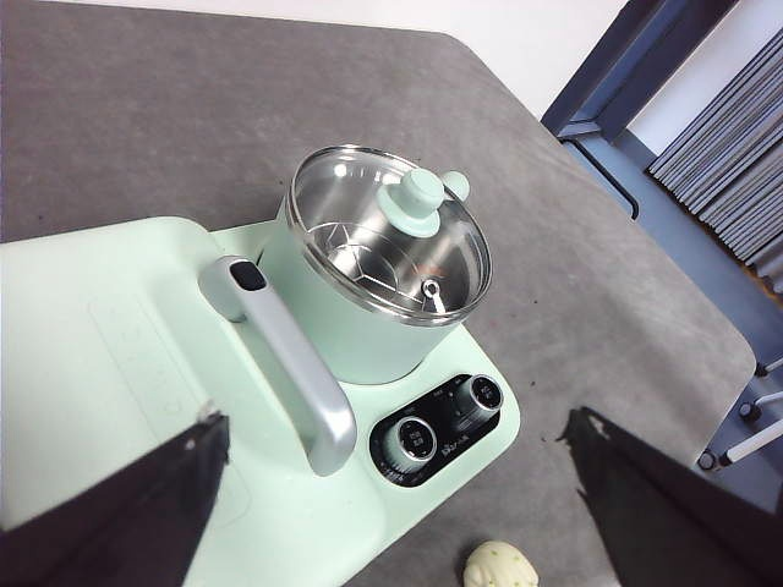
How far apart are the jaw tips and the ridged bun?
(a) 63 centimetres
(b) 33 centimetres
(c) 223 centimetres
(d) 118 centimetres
(b)

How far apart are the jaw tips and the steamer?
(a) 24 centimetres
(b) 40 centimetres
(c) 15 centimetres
(a)

